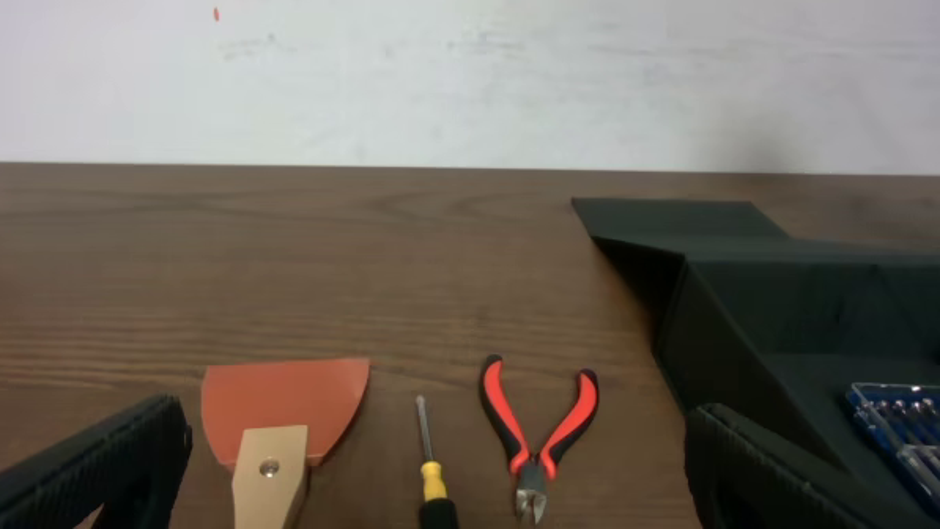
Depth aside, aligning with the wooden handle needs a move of 3.4 inches left and 5.6 inches down.
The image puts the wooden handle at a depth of 10.1 inches.
